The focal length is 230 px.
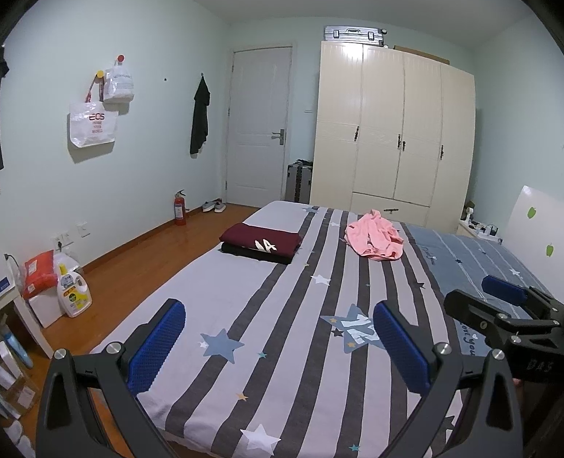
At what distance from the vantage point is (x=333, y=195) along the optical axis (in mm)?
1933

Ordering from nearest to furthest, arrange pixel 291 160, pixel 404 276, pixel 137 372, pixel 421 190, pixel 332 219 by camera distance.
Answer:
1. pixel 137 372
2. pixel 404 276
3. pixel 332 219
4. pixel 421 190
5. pixel 291 160

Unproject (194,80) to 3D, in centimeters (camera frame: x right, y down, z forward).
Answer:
(-89.3, -154.1, 181.8)

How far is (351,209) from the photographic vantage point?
76.03 inches

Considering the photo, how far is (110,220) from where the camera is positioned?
134.0 cm

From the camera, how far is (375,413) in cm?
28.0

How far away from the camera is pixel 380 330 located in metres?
0.097

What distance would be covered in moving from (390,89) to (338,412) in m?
2.081

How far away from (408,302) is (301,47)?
264.7 centimetres

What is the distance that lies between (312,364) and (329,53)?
7.083 feet

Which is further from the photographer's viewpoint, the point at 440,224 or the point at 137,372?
the point at 440,224

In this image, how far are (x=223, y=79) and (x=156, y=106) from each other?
43.35 inches

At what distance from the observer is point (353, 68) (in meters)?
1.486

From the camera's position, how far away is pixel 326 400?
0.316 m

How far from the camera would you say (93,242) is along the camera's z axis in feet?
3.949

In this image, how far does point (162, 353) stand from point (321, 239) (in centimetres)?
94.0

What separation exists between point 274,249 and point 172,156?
1694 mm

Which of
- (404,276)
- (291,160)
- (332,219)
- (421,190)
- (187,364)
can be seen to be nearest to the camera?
(187,364)

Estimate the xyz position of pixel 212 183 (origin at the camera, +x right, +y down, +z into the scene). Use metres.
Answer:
(-0.846, -0.551, 2.602)

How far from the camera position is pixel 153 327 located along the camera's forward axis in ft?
0.262

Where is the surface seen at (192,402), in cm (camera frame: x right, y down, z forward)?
(-15.9, 30.9, 28.6)

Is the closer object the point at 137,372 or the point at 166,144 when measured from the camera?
the point at 137,372

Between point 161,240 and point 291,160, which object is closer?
point 161,240
